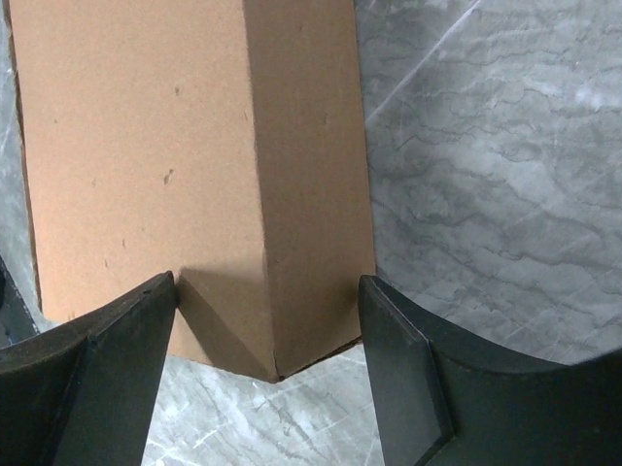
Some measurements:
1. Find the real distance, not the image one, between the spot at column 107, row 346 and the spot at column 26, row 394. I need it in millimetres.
28
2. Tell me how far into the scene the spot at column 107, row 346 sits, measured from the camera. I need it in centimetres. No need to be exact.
9
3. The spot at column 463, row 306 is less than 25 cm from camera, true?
Yep.
